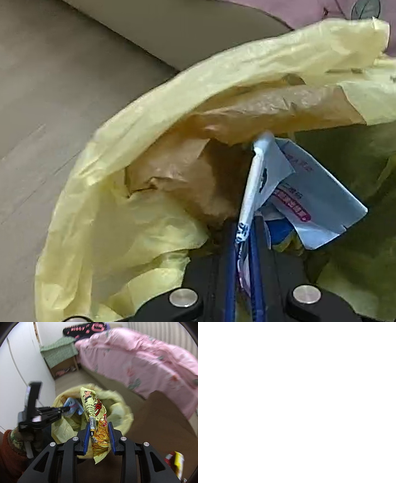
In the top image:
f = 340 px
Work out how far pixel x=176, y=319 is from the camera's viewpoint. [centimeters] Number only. 6.8
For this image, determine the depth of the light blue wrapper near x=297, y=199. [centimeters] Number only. 14.0
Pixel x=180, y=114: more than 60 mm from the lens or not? yes
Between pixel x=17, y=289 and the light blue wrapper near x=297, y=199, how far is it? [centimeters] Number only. 60.7
